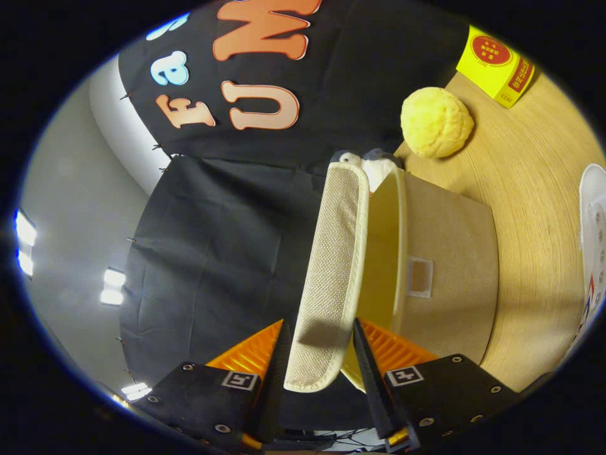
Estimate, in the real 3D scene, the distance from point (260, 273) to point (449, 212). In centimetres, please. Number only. 86.5
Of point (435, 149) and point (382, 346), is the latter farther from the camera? Nope.
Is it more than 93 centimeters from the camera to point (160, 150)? Yep.
